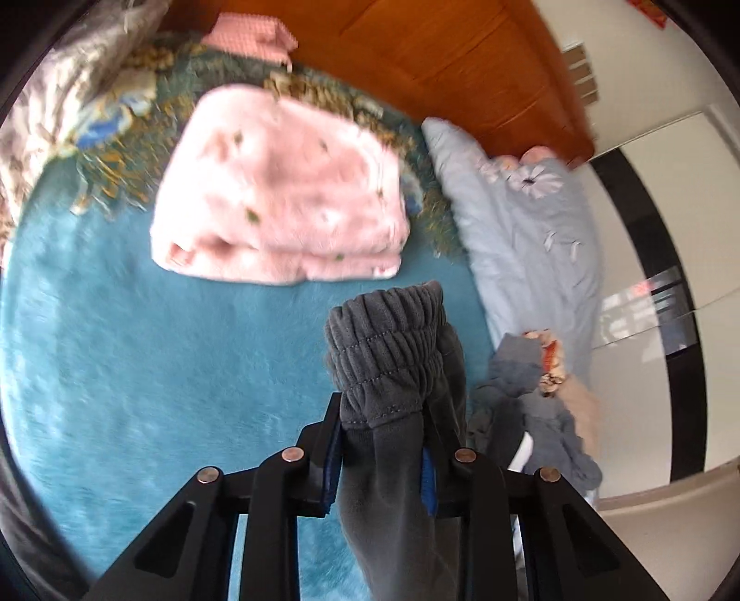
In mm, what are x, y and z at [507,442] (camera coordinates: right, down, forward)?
(206, 183, 375)

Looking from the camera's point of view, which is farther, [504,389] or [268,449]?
[504,389]

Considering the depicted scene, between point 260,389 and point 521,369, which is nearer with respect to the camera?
point 260,389

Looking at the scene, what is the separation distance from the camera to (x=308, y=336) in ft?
0.993

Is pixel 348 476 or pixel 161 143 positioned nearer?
pixel 348 476

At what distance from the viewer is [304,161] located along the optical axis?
0.278 m

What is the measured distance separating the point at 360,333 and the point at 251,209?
0.181 metres

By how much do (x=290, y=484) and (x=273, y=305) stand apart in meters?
0.242

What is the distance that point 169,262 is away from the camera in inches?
7.70

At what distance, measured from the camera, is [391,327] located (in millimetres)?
100

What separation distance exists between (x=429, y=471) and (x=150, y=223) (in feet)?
1.005

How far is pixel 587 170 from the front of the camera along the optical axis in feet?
3.821

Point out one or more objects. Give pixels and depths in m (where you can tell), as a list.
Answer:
- folded pink fleece blanket (282,204): 0.236 m
- wooden headboard (463,70)
- teal plush blanket (139,370): 0.175 m
- pale blue floral duvet (532,222): 0.747 m
- dark grey trousers (389,352): 0.098 m

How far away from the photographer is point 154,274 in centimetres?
20.2

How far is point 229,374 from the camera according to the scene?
0.232 meters

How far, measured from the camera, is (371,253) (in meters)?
0.345

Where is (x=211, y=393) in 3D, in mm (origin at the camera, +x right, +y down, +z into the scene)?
(-142, 61, 215)

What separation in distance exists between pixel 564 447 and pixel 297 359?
0.484 meters
